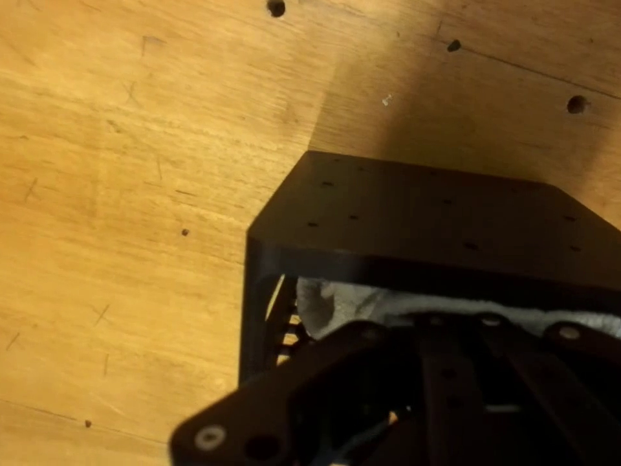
Depth of the spot at x=4, y=204 from the viewer?
Options: 29.4cm | 55.9cm
Answer: 29.4cm
Need the farther of the spot at x=603, y=235 and the spot at x=350, y=444 from the camera.
Options: the spot at x=350, y=444 | the spot at x=603, y=235
Answer: the spot at x=603, y=235
Next: the spot at x=561, y=50 or the spot at x=148, y=379, which is closer to the camera?
Options: the spot at x=148, y=379 | the spot at x=561, y=50
Answer: the spot at x=561, y=50
Is it the spot at x=405, y=144 or the spot at x=84, y=413 that's farther from the camera?
Options: the spot at x=405, y=144 | the spot at x=84, y=413
Answer: the spot at x=84, y=413
